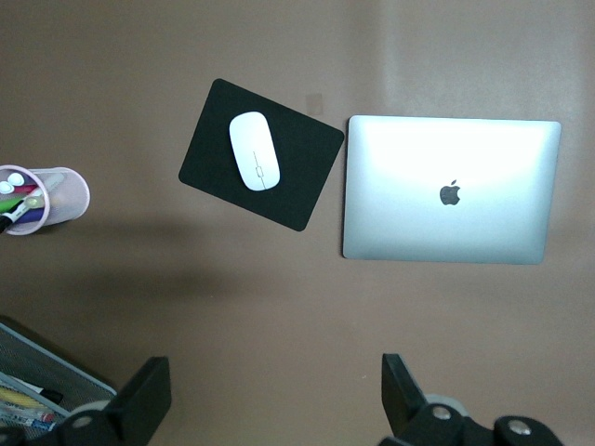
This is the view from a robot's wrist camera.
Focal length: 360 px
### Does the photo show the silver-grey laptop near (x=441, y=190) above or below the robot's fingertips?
above

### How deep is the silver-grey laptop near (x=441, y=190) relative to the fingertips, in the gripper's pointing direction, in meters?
0.372

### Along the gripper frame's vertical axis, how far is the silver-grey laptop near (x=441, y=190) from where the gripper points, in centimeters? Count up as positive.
8.4

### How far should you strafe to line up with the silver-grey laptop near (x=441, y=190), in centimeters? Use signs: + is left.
-21.6

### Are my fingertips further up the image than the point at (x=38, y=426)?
yes

